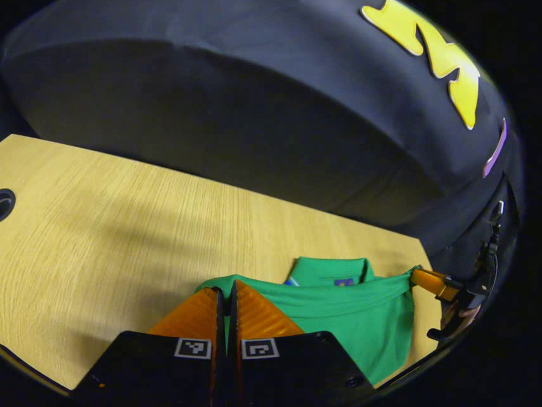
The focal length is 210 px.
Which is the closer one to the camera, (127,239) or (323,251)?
(127,239)

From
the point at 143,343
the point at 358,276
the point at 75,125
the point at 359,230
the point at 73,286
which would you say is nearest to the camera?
the point at 143,343

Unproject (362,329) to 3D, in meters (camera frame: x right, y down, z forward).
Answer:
(0.136, 0.189, 0.204)

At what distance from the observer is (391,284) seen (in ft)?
0.92

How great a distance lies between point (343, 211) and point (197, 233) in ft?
0.95

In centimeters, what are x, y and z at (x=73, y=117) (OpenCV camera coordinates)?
(-24.2, -13.1, 14.1)

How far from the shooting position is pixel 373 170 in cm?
30.1

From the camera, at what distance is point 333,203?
36.3cm

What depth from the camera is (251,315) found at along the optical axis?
0.317 ft

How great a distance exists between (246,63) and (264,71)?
0.065 feet

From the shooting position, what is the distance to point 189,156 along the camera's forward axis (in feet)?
0.79

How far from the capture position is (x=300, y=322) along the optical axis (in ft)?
0.61

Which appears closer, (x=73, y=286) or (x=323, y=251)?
(x=73, y=286)

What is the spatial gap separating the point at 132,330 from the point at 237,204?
0.721 feet

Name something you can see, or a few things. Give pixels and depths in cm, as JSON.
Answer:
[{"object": "green shirt", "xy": [360, 314], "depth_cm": 22.3}, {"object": "wooden table", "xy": [94, 238], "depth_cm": 13.9}]

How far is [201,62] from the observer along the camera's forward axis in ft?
0.47

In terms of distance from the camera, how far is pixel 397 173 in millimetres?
309

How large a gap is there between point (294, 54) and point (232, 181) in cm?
21.3
